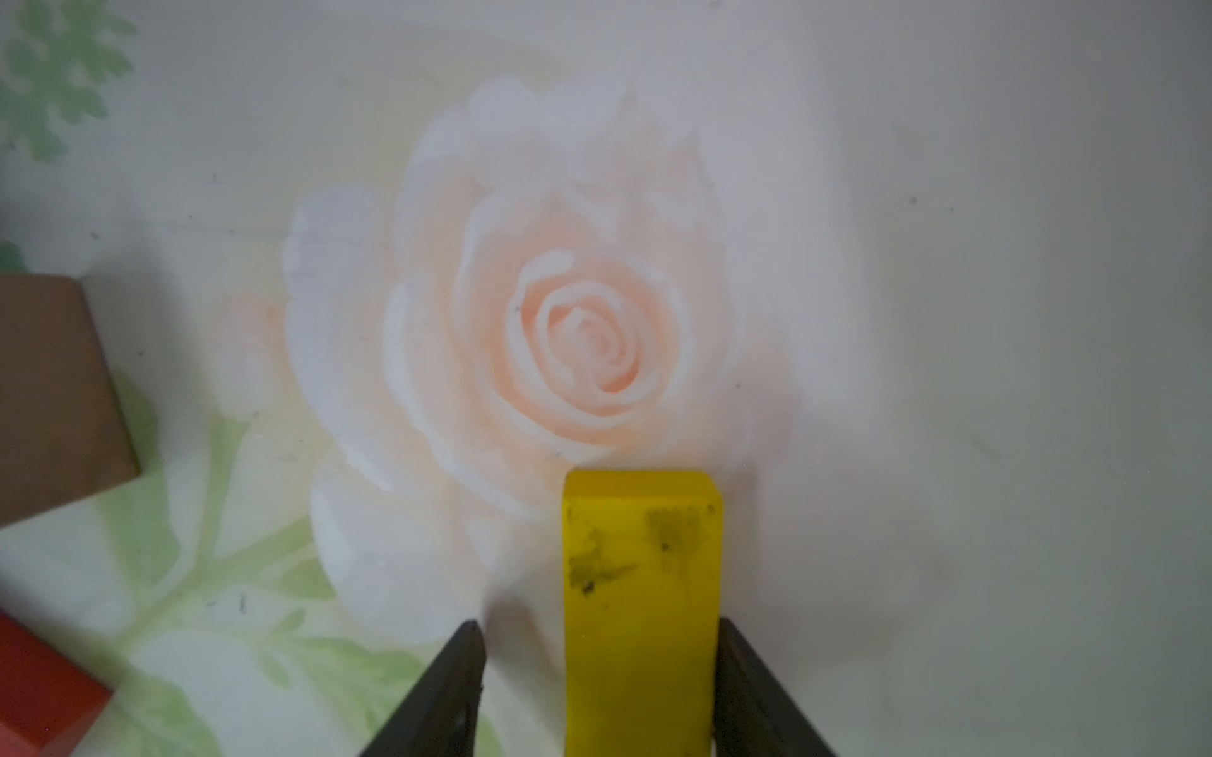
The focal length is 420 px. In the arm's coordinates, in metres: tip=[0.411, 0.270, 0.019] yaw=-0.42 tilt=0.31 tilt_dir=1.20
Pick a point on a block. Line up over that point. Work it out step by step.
Block: pixel (642, 590)
Going straight down, the gripper lands at: (597, 637)
Offset right in the image ≈ 0.008 m
Offset up in the image ≈ 0.018 m
Image right, in the arm's axes = (cos(yaw), sin(yaw)) = (cos(-0.42), sin(-0.42)) = (0.913, -0.408)
Image up, in the arm's axes = (-sin(yaw), cos(yaw)) = (0.408, 0.913)
Move = offset right · image right + offset up · image up = 0.008 · (0.913, -0.408) + 0.018 · (0.408, 0.913) = (0.015, 0.013) m
Target = tip + move = (0.411, 0.270) + (0.015, 0.013) = (0.426, 0.283) m
Length of the move = √(0.015² + 0.013²) = 0.01985 m
Lined up to begin with (within 0.02 m)? 0.01985 < 0.02, so yes
